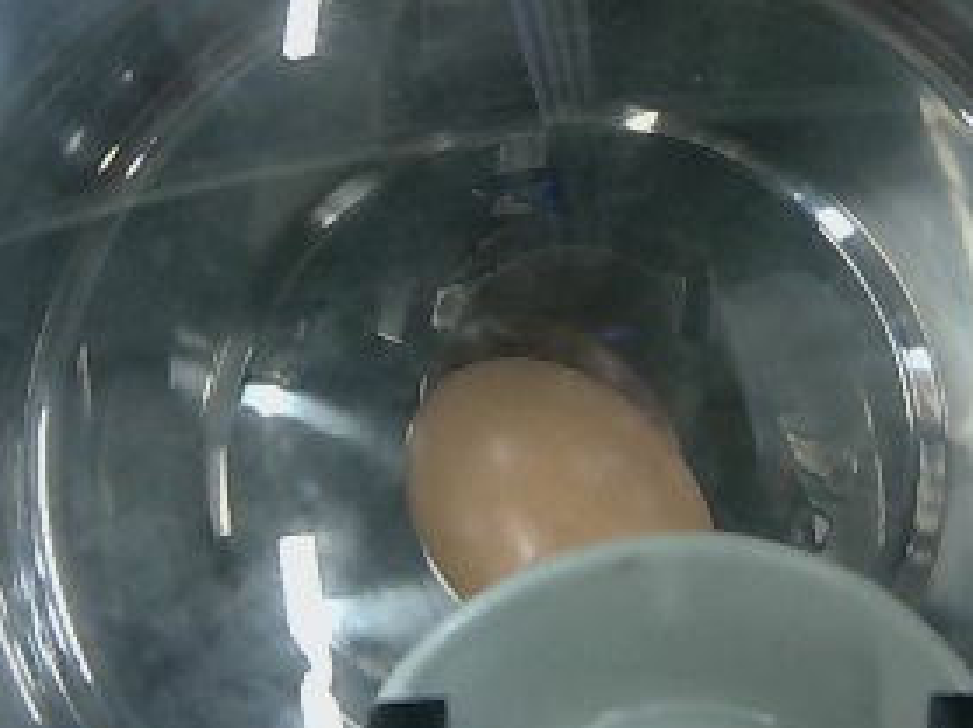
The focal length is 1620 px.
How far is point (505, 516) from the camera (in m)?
0.276
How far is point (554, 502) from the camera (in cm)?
27.5
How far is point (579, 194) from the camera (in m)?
0.287
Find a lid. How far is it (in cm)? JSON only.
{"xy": [810, 68], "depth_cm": 26.9}
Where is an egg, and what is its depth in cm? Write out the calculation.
Location: (537, 456)
Endpoints: (409, 495), (662, 426)
Size in pixels = √((662 − 409)² + (495 − 426)²) = 262 px
Actual size ≈ 4.7 cm
Depth = focal length × actual size / size in pixels = 1620 × 4.7 / 262 = 29.1 cm
